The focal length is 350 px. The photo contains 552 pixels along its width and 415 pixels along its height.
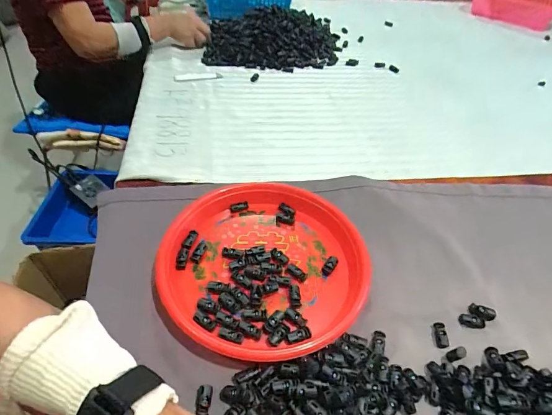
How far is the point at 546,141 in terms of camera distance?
0.749m

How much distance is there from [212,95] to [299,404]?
63.9 cm

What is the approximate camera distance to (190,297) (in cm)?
40.7

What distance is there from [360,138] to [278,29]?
42.6 centimetres

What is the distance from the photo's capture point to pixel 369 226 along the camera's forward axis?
19.77 inches

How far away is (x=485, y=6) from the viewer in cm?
127.4

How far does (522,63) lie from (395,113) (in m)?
0.538

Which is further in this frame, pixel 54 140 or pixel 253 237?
pixel 54 140

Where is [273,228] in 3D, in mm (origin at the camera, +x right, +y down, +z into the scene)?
(-4, 31, 494)

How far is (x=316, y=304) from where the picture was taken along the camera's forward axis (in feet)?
1.369

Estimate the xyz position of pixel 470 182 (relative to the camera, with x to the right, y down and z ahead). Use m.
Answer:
(0.341, -0.044, 0.605)

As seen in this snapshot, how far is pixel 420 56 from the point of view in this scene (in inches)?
42.89

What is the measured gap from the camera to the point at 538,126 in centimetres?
77.5

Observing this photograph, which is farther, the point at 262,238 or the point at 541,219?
the point at 541,219

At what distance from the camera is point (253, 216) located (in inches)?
20.10

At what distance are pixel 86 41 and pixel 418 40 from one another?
1.001m

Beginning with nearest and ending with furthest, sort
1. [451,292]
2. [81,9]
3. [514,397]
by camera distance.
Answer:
[514,397], [451,292], [81,9]

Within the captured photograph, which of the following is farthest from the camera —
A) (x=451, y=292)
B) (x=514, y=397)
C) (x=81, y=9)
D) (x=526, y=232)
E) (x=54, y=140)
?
(x=54, y=140)

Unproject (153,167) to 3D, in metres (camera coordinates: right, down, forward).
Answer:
(-0.204, -0.067, 0.575)

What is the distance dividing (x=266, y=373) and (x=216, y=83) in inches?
25.58

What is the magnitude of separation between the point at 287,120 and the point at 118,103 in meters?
0.576

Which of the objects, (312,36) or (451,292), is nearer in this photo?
(451,292)

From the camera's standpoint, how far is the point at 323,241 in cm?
48.1
